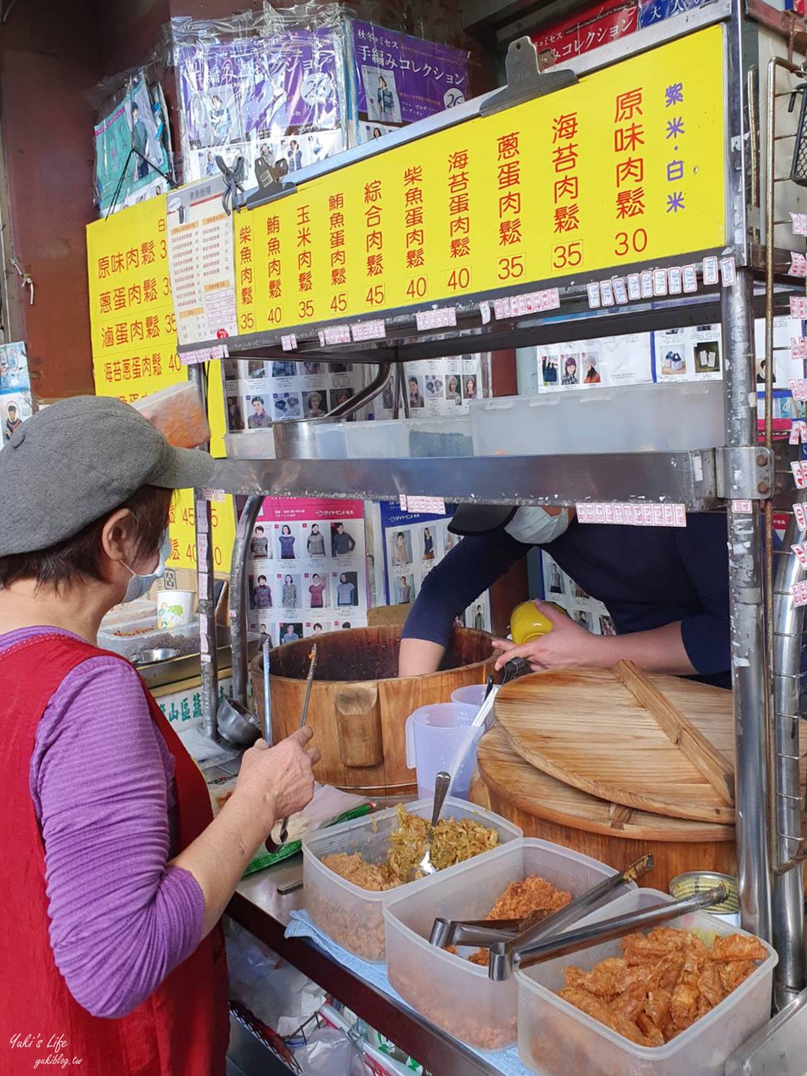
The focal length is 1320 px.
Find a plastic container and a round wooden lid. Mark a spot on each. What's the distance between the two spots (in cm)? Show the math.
Plastic container: at (602, 420), depth ≈ 186.7 cm
Round wooden lid: at (578, 801), depth ≈ 193.6 cm
Gap in the image plane ≈ 55.5 cm
Depth gap = 193.6 - 186.7 = 6.9 cm
Total distance = sqrt(gap in the image plane^2 + depth gap^2) = sqrt(55.5^2 + 6.9^2) = 55.9 cm
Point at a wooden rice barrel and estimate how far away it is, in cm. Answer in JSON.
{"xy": [364, 700], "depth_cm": 238.4}
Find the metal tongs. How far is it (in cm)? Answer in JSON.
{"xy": [528, 927], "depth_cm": 181.8}
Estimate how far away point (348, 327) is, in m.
2.312
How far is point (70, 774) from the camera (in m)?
1.616
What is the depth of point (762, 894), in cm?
172.9
